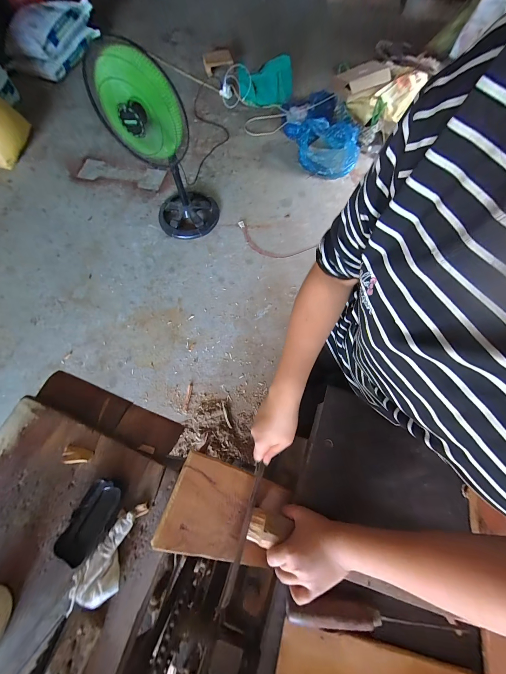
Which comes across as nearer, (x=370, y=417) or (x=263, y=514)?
(x=263, y=514)

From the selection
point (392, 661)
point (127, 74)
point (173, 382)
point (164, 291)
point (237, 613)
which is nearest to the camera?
point (392, 661)

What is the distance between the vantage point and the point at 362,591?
0.390 metres

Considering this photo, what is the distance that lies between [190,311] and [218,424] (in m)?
0.665

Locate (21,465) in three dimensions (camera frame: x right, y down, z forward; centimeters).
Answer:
(-38.7, 21.6, 42.4)

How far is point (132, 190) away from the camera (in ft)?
6.076

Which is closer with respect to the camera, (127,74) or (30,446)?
(30,446)

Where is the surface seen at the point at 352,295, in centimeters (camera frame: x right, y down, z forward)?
(18.1, -7.6, 46.0)

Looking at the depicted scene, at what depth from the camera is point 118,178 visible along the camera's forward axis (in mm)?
1864

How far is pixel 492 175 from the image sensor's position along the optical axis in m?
0.160

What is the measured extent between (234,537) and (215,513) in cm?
5.5

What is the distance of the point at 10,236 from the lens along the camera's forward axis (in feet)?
5.241

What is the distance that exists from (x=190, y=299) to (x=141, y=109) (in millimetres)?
858

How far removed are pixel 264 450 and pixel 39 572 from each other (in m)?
0.379

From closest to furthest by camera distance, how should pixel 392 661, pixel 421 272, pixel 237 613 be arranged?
pixel 421 272 < pixel 392 661 < pixel 237 613

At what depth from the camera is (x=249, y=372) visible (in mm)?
1384

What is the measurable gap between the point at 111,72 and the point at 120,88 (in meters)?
0.053

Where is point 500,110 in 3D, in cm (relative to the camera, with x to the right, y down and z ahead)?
(14.8, -13.6, 15.2)

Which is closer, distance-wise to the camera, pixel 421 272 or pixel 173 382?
pixel 421 272

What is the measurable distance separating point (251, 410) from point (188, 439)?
34.2 centimetres

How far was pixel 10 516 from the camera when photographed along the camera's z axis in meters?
0.400

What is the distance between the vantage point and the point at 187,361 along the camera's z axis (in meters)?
1.406

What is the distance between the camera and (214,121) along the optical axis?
7.182 feet
